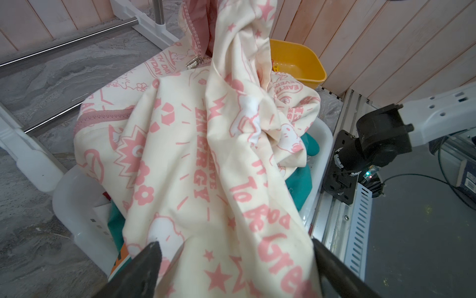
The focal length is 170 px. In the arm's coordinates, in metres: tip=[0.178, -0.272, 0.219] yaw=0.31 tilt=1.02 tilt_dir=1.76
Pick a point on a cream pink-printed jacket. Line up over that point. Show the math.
Cream pink-printed jacket: pixel (189, 143)
Spot straight below the gripper: (234, 246)
Gap right in the picture ~ -0.033 m
Gap up in the picture ~ 0.063 m
Picture right, in the arm's axes = (cos(yaw), sin(yaw)) = (cos(0.31), sin(0.31)) = (0.952, 0.305)
Picture up, in the arm's axes = (-sin(yaw), cos(yaw)) = (-0.305, 0.952)
Move = gap right * picture right + gap up * picture up = -0.033 * (0.952, 0.305) + 0.063 * (-0.305, 0.952) = (-0.051, 0.050) m
New position = tip + move = (0.178, -0.272) + (-0.051, 0.050) = (0.127, -0.222) m
Distance to move = sqrt((-0.051)**2 + 0.050**2) = 0.071 m
Lined up before moving (within 0.02 m)? 0.071 >= 0.02, so no
